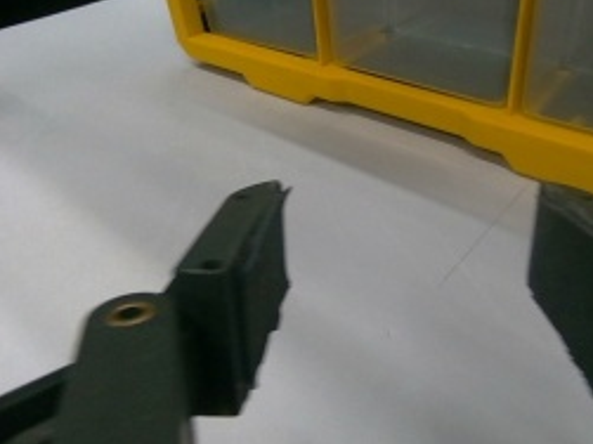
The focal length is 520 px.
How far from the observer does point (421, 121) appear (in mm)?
267

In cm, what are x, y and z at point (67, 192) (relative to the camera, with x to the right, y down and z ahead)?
(-11.5, -1.5, 27.8)

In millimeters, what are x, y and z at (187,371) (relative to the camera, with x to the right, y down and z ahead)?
(-13, 19, 68)

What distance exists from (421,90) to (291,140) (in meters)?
0.08

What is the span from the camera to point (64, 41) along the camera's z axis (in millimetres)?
480

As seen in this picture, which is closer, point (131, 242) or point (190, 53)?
point (131, 242)

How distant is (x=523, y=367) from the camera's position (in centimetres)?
15.8

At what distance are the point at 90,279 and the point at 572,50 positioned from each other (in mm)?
220

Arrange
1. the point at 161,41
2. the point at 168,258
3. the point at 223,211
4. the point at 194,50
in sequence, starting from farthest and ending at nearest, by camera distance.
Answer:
1. the point at 161,41
2. the point at 194,50
3. the point at 168,258
4. the point at 223,211

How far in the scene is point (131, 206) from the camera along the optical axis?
261mm

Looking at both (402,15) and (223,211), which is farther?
(402,15)

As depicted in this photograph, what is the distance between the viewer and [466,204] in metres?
0.23

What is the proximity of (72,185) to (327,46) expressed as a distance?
0.16 meters

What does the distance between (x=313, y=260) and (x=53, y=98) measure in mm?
261

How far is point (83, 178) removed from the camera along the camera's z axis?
288mm

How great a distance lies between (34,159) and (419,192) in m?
0.22

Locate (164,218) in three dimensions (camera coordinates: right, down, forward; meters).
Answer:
(-0.060, -0.002, 0.249)

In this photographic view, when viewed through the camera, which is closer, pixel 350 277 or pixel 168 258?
pixel 350 277

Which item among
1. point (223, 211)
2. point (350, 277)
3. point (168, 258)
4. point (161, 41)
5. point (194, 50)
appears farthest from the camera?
point (161, 41)

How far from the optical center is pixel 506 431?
14.3 cm

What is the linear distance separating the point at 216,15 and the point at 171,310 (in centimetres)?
32.5

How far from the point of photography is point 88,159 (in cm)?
30.2

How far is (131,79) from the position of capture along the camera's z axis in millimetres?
391
